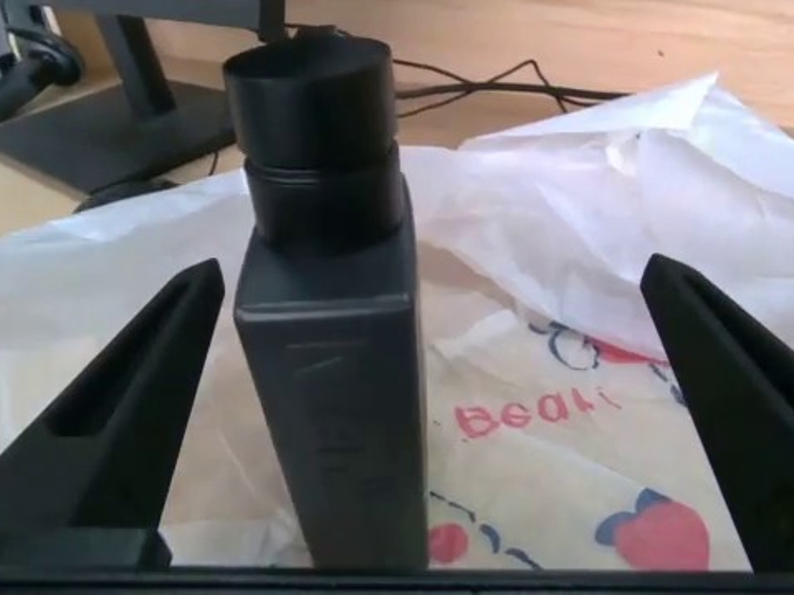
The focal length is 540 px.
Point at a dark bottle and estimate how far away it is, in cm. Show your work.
Pixel: (326, 286)
Opposite edges: (235, 310), (418, 300)
Size in pixels = √((418 - 235)² + (310 - 300)²) = 183 px
Actual size ≈ 3.7 cm
Distance = focal length · actual size / size in pixels = 540 · 3.7 / 183 = 10.9 cm
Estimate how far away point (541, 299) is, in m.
0.21
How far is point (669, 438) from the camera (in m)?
0.17
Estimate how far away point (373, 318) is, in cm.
10.6
